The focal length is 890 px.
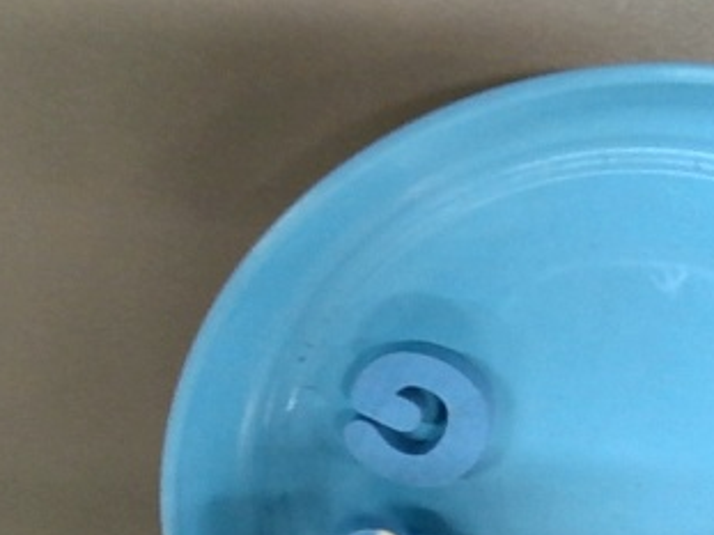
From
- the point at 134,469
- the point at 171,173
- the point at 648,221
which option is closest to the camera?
the point at 648,221

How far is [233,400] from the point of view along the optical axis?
0.614 ft

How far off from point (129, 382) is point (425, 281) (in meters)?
0.074

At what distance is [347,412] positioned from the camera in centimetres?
19.4

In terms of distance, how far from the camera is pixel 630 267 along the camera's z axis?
0.179 m

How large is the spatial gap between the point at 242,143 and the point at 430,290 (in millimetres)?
49

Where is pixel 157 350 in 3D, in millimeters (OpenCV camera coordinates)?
(-45, 19, 205)

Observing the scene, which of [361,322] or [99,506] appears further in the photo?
[99,506]

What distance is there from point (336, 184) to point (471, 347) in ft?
0.162

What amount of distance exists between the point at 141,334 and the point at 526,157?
0.311 feet

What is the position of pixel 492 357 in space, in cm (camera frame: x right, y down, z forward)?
(2.9, 1.9, 18.8)

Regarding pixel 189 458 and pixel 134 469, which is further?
pixel 134 469

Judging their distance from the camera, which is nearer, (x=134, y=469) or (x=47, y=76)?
(x=47, y=76)

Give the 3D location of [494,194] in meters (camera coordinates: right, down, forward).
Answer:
(0.027, -0.014, 0.175)

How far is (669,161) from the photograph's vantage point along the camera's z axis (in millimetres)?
168

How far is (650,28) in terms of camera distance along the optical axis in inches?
6.70

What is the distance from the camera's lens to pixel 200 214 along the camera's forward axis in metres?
0.196

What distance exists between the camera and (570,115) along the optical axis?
161 mm

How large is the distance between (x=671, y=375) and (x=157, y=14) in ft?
0.418

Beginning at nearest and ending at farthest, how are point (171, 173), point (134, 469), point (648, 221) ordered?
point (648, 221)
point (171, 173)
point (134, 469)

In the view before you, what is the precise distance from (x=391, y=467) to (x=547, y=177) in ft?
0.230

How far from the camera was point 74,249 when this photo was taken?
0.203m

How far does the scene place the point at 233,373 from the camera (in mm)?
184
